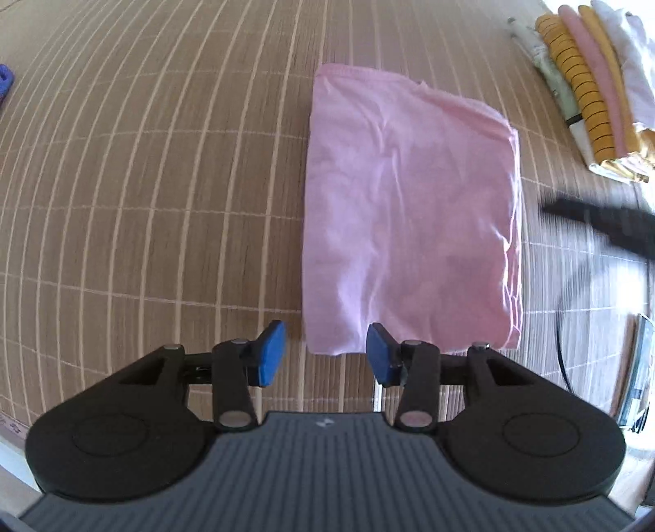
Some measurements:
**How far back from the lens is the point at (238, 190)?**
19.7 centimetres

**how far the point at (287, 139) from the point at (142, 220)**
12.1 centimetres

**Let me know the depth of the point at (142, 220).**
18.3 centimetres

**How much deeper does the point at (278, 73) sit in the image than the point at (152, 454)?**
17.3 centimetres

**Farther one, the point at (134, 297) or the point at (287, 139)?**
The point at (287, 139)

**Give me the range from the camera to the point at (379, 304).**
18.3 centimetres

